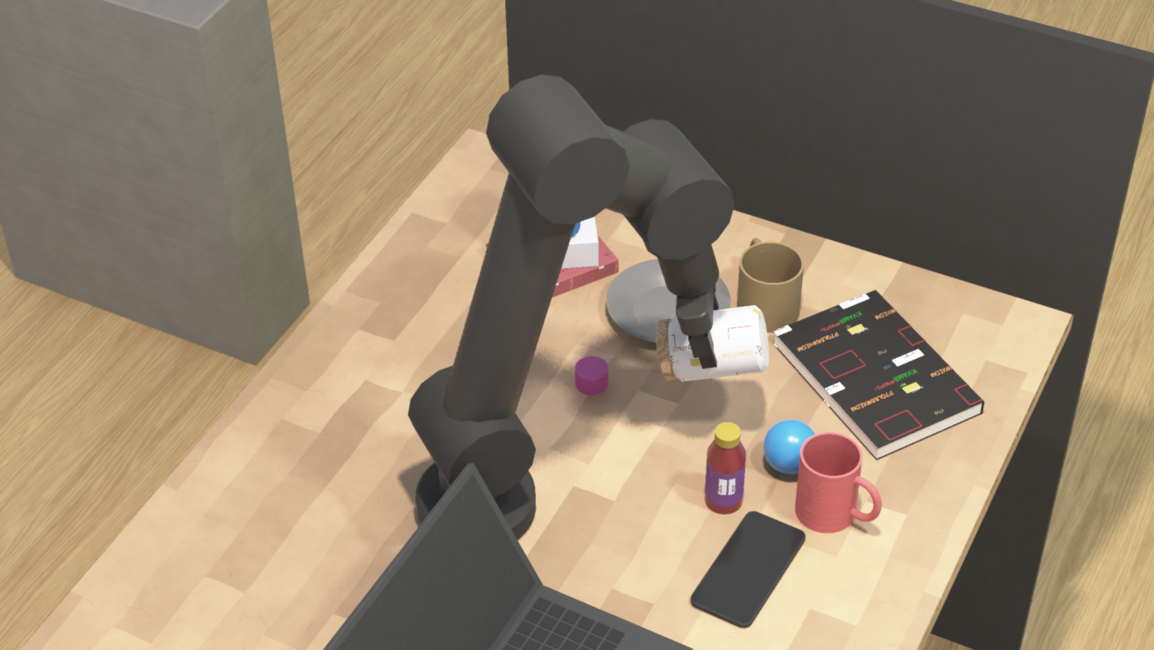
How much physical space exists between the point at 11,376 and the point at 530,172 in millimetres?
2166

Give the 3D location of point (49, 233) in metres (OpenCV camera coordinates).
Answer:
(-1.044, -0.182, 3.953)

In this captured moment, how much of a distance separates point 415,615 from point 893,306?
2.797 ft

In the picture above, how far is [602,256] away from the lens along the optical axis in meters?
2.700

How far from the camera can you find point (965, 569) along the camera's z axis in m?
3.286

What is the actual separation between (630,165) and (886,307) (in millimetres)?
631

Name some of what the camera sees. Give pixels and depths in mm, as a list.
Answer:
- cylinder [591,375]: 2528 mm
- book [877,374]: 2534 mm

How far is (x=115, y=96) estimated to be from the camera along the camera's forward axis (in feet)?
11.748

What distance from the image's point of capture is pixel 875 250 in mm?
2930

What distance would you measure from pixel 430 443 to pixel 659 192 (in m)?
0.399

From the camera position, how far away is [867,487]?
2317 mm

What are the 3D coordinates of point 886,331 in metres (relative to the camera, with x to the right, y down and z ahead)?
(0.401, 0.008, 2.590)

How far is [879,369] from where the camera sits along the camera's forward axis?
2.539m

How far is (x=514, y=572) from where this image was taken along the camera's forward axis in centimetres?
227.3

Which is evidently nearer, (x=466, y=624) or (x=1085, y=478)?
(x=466, y=624)

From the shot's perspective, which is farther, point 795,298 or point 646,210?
point 795,298

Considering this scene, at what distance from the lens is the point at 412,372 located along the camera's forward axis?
2.578m

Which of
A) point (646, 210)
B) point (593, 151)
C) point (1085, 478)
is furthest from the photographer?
point (1085, 478)
